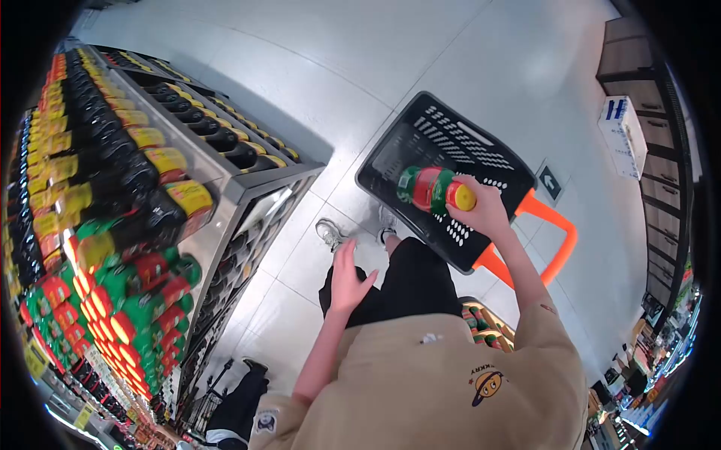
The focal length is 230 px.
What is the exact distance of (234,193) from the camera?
354 mm

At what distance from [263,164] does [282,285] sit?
1.063 metres

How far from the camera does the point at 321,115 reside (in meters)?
1.102

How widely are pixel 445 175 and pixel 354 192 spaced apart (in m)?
0.875

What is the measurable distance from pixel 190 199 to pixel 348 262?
308 mm

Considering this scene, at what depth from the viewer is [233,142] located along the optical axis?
0.546 metres

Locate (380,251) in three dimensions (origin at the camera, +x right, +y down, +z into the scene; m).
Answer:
(0.127, 0.094, 1.244)

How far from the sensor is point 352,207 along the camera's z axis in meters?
1.268

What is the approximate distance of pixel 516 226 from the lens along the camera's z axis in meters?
1.265

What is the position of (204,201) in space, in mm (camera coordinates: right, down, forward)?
(-247, -53, 312)

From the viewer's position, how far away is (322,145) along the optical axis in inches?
45.17

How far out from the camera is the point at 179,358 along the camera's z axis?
51.6cm

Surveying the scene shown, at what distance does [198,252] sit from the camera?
1.306 feet

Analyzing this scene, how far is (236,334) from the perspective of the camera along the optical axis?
1713mm

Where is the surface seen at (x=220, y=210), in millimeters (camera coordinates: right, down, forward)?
(-248, -42, 363)
